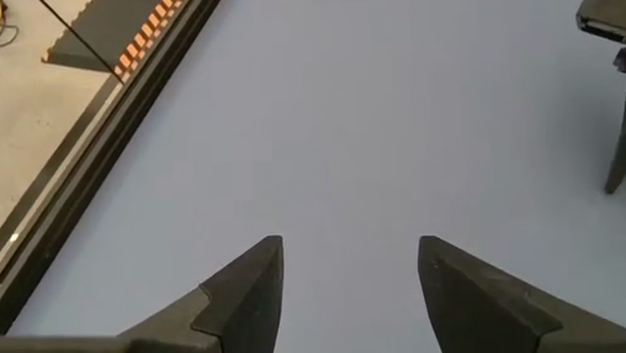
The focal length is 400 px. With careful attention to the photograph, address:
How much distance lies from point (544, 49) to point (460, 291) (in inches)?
10.89

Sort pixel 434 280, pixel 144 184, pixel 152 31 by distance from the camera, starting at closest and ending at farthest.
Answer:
pixel 434 280, pixel 144 184, pixel 152 31

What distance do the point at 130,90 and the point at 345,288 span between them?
0.24 metres

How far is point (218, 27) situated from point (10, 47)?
217.9 centimetres

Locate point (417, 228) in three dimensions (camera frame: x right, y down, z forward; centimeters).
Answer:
(6.3, 3.2, 24.1)

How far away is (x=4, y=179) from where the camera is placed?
152.8 centimetres

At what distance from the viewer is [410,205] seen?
0.25 metres

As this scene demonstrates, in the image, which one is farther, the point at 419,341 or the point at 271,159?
the point at 271,159

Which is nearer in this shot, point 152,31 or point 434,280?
point 434,280

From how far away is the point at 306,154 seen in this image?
0.28 m

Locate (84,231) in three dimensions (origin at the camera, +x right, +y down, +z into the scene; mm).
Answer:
(-165, 40, 286)

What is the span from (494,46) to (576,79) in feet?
0.20

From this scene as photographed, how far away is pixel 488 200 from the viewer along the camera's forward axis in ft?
0.79

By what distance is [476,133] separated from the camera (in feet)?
0.88

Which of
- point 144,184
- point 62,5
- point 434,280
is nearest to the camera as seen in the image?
point 434,280

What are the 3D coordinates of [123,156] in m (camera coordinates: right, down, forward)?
(-0.150, -0.016, 0.317)

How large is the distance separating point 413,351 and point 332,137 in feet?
0.49

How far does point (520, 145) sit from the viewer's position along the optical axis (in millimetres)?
256

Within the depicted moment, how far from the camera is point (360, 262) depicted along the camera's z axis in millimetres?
237

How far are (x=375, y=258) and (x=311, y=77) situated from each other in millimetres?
158

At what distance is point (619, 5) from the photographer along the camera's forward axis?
206mm

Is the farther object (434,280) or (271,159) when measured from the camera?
(271,159)

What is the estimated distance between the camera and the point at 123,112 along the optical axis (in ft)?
1.03
